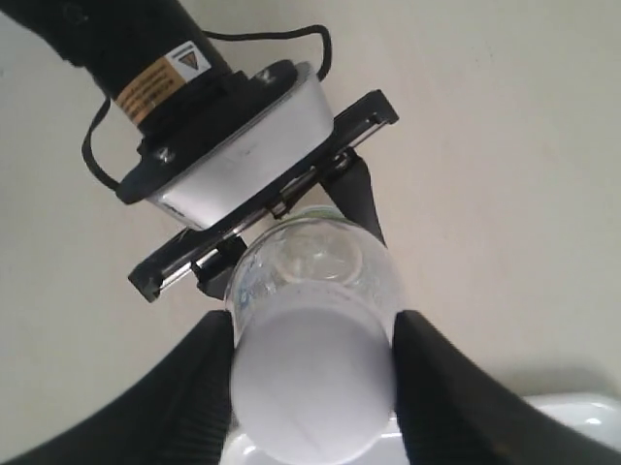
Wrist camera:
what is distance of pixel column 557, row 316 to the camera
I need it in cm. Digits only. 32.0
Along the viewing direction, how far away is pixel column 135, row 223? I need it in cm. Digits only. 38.3
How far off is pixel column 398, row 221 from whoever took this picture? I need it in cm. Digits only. 35.4
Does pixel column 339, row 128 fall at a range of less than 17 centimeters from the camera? no
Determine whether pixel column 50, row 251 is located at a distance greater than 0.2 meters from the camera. yes
